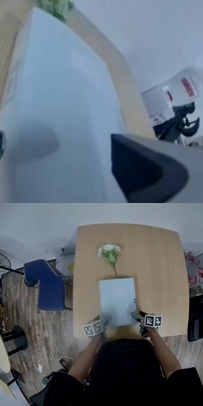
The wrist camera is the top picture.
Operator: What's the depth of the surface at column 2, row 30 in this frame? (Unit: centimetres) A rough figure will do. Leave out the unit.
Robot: 19
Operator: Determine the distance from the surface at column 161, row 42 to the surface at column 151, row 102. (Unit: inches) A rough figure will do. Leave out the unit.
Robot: 27
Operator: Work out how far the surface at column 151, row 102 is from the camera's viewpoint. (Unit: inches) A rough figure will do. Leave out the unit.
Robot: 63
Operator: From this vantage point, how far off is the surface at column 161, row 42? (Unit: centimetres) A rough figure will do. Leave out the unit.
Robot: 107
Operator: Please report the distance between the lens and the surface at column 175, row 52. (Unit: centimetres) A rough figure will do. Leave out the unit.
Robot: 119
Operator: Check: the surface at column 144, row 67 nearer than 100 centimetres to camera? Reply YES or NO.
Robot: NO
